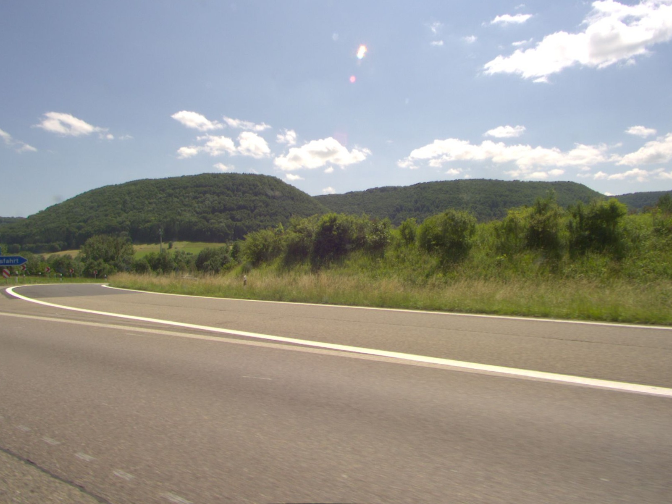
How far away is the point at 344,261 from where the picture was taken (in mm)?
30501

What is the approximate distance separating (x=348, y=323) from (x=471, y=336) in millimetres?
3054

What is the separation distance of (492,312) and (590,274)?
43.4 ft

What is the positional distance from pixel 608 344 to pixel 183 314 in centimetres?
1055

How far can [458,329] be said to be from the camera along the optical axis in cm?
958

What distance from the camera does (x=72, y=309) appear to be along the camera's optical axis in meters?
13.4

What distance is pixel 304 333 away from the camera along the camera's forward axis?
28.9 ft

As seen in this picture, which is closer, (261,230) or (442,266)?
(442,266)

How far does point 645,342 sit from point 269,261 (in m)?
29.6

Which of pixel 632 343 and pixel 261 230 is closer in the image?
pixel 632 343

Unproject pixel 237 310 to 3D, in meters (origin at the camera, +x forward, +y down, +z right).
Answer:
(13.53, 1.87, -3.28)

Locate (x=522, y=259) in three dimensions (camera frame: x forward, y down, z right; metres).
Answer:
(25.03, 0.44, 10.95)

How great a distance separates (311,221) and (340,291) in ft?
62.9

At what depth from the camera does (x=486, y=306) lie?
500 inches

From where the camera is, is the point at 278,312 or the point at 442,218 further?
the point at 442,218

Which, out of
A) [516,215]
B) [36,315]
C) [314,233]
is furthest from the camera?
[314,233]

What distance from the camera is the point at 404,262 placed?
28.5 metres

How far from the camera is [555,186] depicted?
2646 cm

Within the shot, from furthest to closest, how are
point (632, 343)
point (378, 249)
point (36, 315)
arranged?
1. point (378, 249)
2. point (36, 315)
3. point (632, 343)

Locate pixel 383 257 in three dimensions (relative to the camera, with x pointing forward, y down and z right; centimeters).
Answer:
(2973, 36, 335)

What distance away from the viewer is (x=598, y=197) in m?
25.2

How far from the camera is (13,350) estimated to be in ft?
22.6

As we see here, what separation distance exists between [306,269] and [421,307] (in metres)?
18.2
